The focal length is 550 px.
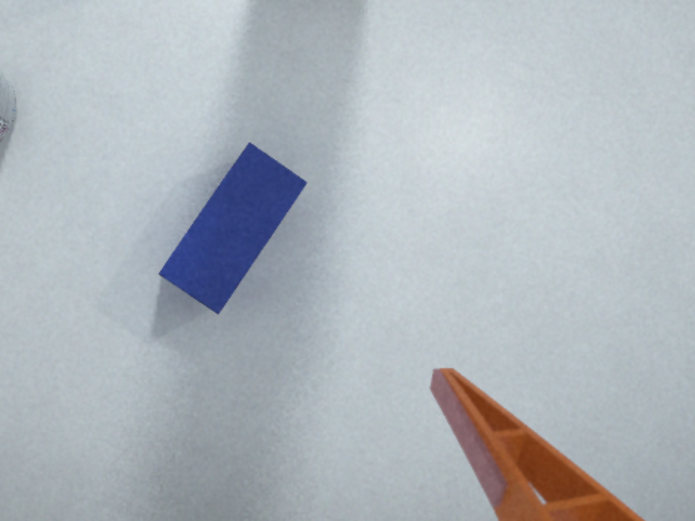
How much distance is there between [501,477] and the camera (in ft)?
0.272

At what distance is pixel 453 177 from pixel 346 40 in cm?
9.9

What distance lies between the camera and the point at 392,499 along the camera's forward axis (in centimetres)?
30.5

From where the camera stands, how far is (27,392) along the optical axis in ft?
0.806

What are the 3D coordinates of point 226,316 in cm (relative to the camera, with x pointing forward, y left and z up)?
(27.7, 6.3, -2.9)

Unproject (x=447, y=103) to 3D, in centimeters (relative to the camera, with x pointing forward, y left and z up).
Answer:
(31.5, -6.2, 9.3)

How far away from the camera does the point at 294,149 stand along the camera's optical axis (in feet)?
0.946

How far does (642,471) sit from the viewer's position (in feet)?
1.203

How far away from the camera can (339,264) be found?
29.5 centimetres

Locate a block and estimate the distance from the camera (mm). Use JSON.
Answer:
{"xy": [232, 227], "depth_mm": 239}

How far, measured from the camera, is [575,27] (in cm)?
34.8

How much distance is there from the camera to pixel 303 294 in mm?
289
